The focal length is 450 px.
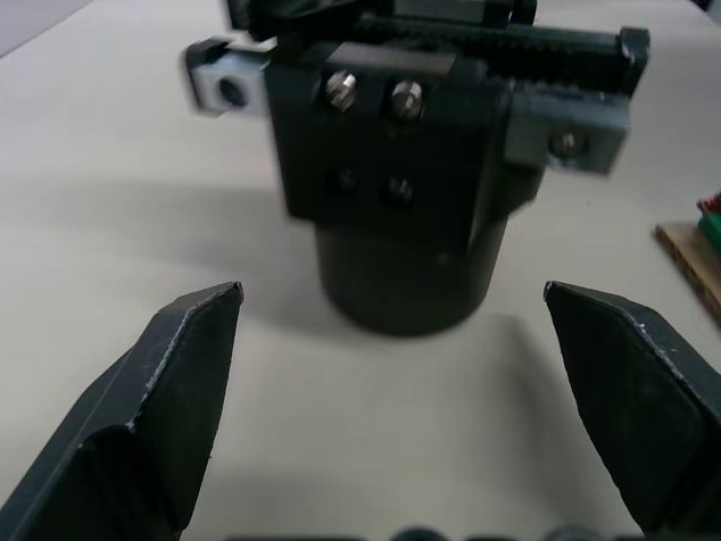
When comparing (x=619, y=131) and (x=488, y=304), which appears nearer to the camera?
(x=619, y=131)

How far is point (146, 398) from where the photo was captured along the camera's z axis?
59 mm

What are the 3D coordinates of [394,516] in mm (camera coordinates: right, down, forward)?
(6, 45, 82)

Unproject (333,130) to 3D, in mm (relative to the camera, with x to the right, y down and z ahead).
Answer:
(-4, -20, 64)

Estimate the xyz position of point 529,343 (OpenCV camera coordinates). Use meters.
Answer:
(0.040, 0.018, 0.108)

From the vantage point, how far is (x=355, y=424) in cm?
9.5

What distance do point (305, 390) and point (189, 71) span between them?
0.223ft

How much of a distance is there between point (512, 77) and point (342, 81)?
0.102 ft

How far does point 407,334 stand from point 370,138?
0.192ft

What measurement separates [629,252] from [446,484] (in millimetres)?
88

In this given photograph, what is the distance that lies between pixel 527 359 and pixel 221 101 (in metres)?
0.085

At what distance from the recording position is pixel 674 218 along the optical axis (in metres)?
0.139

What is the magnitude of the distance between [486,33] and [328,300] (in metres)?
0.071

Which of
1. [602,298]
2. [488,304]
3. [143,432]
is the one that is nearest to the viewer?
[143,432]

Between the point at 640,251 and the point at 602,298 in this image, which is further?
the point at 640,251

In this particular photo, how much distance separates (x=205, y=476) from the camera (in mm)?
84

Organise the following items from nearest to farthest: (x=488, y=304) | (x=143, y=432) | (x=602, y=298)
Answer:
(x=143, y=432) → (x=602, y=298) → (x=488, y=304)

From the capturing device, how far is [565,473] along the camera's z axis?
0.280 feet

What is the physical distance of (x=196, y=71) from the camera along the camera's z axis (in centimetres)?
7.8

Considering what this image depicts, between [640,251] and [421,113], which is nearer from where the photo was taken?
[421,113]

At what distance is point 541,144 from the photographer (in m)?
0.066

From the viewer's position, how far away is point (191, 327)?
7.2 cm

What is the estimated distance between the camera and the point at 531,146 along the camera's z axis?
6.6cm
